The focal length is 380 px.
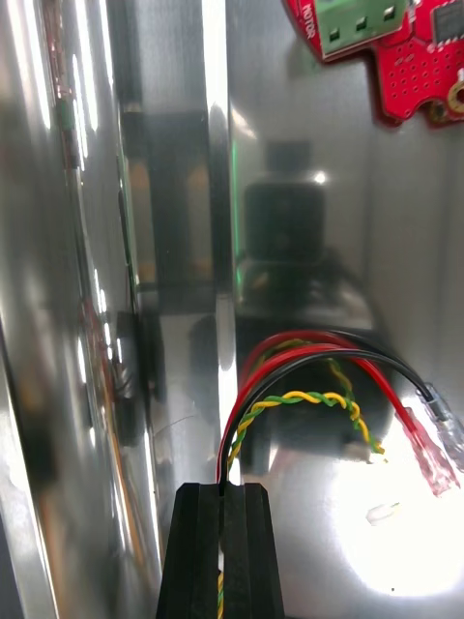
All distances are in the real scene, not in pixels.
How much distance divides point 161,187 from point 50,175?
0.088ft

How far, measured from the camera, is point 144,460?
11.7cm

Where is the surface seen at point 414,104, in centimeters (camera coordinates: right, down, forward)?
(4.0, -4.2, 7.8)

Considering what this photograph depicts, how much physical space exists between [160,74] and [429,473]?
0.405 ft

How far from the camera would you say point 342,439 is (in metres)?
0.108

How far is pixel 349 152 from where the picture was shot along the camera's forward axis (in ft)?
0.292

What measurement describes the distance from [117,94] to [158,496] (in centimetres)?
11.7

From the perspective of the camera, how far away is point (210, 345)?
0.351 feet

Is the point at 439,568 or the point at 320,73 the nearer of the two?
the point at 320,73

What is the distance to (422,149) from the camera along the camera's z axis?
86 millimetres

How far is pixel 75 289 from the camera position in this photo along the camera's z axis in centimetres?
9.8

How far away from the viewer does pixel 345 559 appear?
118 mm

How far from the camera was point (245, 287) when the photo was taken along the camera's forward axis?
0.101 metres

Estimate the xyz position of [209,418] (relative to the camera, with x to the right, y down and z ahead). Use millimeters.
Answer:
(-4, 32, 113)

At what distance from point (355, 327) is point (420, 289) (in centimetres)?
1.8

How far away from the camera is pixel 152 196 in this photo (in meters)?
0.099

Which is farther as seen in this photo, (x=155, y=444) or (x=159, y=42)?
(x=155, y=444)

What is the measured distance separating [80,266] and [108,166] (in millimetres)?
26

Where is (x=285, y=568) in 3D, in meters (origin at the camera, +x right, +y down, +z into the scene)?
(0.020, 0.085, 0.123)

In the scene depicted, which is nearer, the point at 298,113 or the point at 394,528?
the point at 298,113

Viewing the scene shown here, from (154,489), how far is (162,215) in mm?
85
